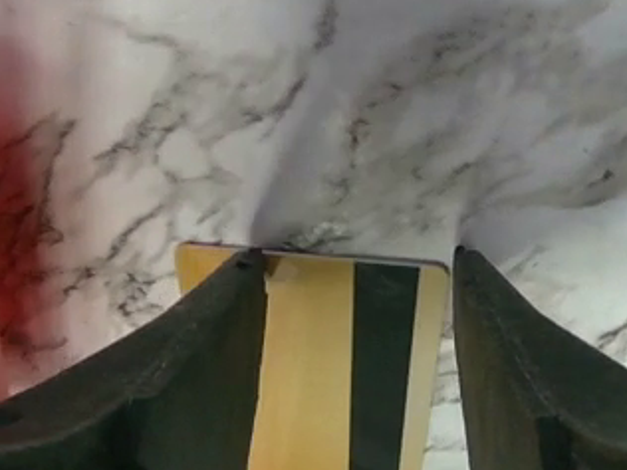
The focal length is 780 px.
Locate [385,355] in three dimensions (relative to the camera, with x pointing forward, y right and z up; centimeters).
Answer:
(17.0, 1.6, -2.6)

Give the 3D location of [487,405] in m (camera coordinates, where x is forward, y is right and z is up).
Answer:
(0.097, 0.022, -0.021)

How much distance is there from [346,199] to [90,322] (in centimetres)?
6.8

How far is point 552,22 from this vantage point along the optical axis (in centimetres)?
11.3

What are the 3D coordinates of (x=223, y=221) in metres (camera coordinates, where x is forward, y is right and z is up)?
(0.150, -0.017, 0.003)

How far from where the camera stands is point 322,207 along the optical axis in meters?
0.144

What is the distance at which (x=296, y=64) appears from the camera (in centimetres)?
12.4

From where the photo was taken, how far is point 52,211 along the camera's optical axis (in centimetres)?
15.4

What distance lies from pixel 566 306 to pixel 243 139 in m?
0.072

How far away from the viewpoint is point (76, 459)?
0.063 metres

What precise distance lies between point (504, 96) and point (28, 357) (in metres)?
0.126

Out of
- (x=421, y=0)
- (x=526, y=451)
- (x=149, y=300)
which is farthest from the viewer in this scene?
(x=149, y=300)

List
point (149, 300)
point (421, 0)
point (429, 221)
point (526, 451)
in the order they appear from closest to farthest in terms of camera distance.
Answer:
1. point (526, 451)
2. point (421, 0)
3. point (429, 221)
4. point (149, 300)

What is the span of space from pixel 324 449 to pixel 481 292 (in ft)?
0.309

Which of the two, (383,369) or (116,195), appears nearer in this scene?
(116,195)

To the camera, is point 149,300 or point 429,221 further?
point 149,300

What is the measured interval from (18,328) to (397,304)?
0.279 ft

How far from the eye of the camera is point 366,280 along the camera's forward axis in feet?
0.510

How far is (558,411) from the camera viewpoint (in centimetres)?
7.4

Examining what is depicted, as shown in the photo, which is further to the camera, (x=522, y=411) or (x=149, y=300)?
(x=149, y=300)

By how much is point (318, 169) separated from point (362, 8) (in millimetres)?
33

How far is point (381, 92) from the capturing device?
12.6cm

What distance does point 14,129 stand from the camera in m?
0.142
